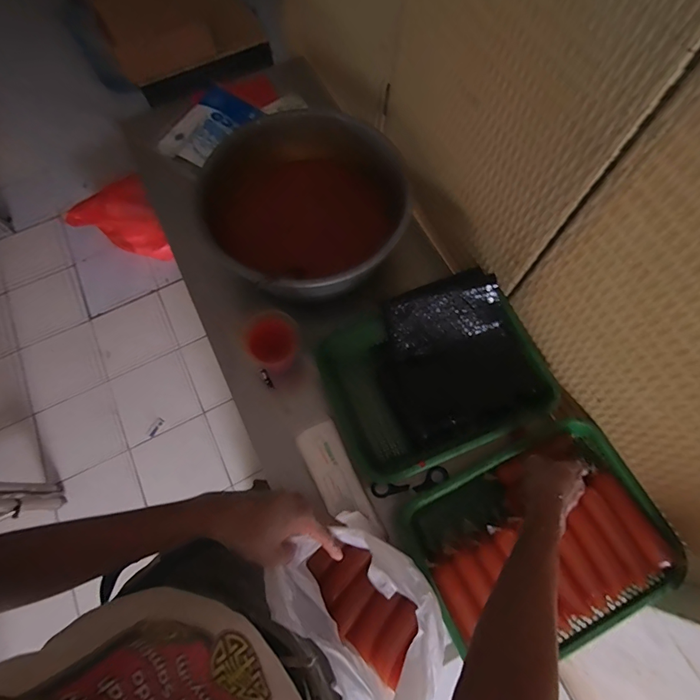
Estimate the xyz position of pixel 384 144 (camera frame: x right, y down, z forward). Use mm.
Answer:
(62, -372, 724)

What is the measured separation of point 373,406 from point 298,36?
1088 mm

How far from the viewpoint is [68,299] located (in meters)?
1.729

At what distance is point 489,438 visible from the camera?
630 millimetres

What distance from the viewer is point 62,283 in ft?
5.760

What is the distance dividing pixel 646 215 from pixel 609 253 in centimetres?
6.4

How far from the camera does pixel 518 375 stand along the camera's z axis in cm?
66.0

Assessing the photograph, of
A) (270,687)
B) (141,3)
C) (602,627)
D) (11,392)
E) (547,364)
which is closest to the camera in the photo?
(270,687)

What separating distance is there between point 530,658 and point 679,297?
0.386 metres

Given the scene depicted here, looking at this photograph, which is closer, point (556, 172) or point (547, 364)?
point (556, 172)

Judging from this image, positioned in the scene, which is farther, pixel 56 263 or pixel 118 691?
pixel 56 263

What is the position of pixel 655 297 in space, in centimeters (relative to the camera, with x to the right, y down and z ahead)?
(34.0, -5.9, 44.6)

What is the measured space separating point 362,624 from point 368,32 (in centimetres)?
139.9

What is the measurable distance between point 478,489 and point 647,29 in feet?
2.008

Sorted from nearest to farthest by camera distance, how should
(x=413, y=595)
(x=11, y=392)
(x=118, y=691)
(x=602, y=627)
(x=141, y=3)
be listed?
(x=118, y=691), (x=413, y=595), (x=602, y=627), (x=141, y=3), (x=11, y=392)

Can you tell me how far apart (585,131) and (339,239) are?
431mm

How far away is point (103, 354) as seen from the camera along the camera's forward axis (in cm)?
159.3

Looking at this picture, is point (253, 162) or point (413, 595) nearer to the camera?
point (413, 595)

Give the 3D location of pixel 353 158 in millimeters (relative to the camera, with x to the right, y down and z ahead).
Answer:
(6, -351, 736)

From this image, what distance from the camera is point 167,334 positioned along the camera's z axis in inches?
65.40

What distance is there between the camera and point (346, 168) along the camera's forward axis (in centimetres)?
74.3

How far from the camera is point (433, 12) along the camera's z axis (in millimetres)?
666

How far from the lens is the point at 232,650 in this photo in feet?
1.098
